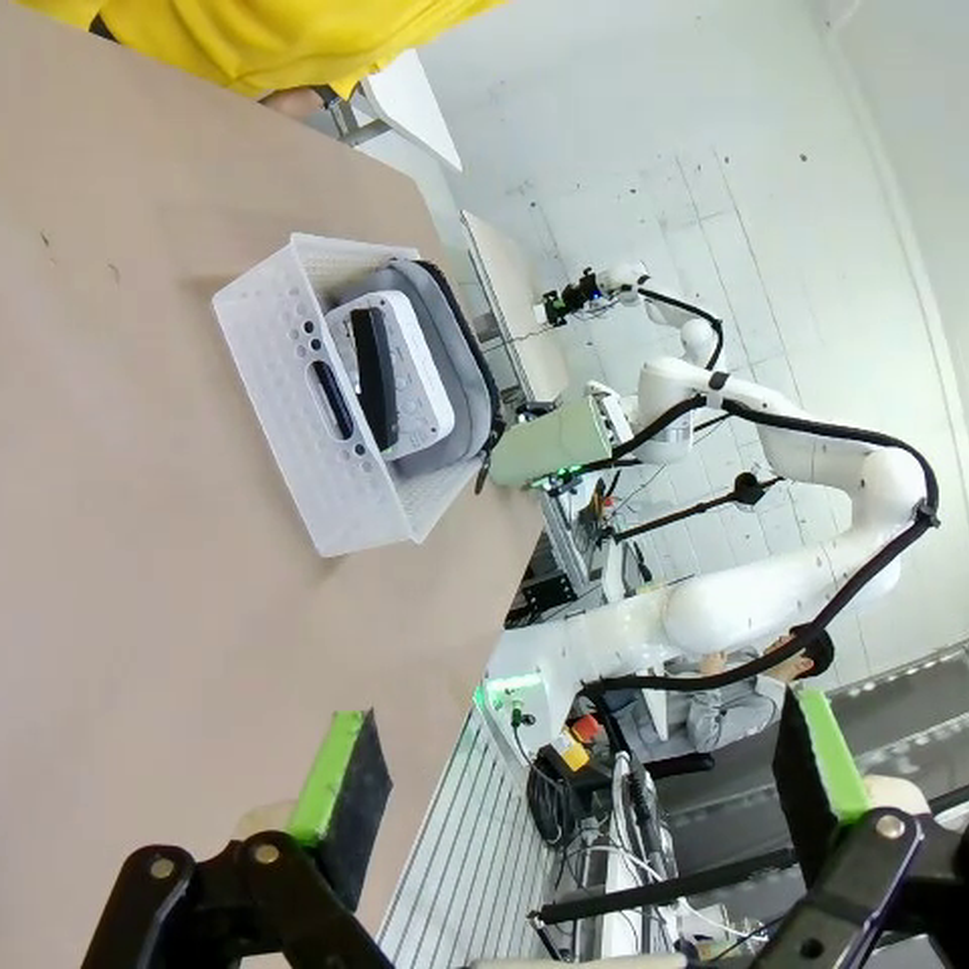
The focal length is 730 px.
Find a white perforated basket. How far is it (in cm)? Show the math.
Pixel: (356, 505)
Edges: (302, 234), (391, 541)
Span in the image = √((391 - 302)² + (541 - 234)²) = 320 px
Real span ≈ 20.7 cm
Depth = focal length · real span / span in the image = 730 · 20.7 / 320 = 47.2 cm
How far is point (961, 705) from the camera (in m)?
3.557
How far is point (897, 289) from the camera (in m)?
3.167
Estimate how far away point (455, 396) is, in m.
0.635
